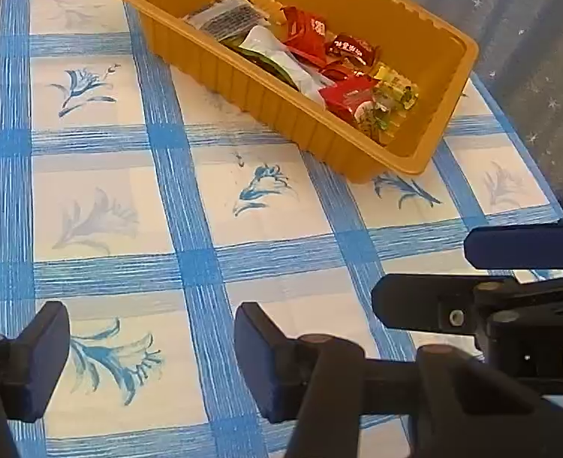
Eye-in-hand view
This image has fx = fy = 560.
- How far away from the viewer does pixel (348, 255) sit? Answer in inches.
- about 15.5 inches
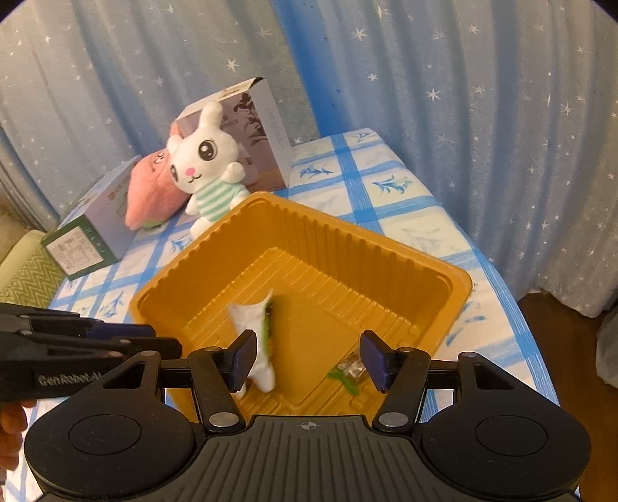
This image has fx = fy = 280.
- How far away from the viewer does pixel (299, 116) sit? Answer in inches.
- about 22.6 inches
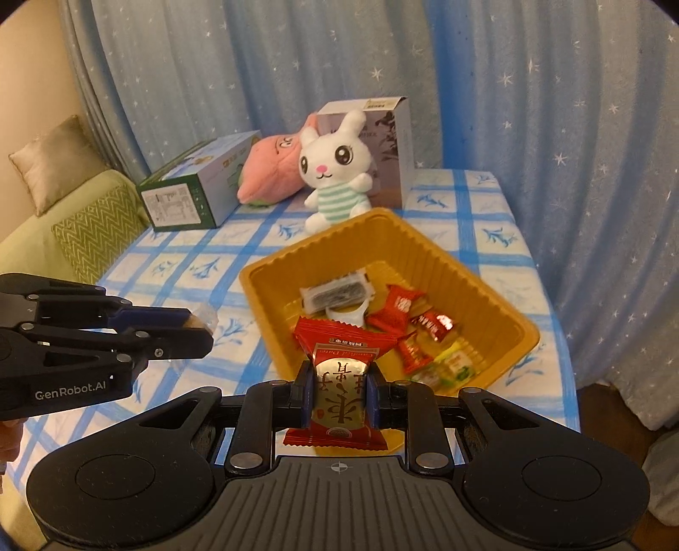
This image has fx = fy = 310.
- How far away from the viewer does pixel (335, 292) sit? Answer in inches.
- about 15.1 inches
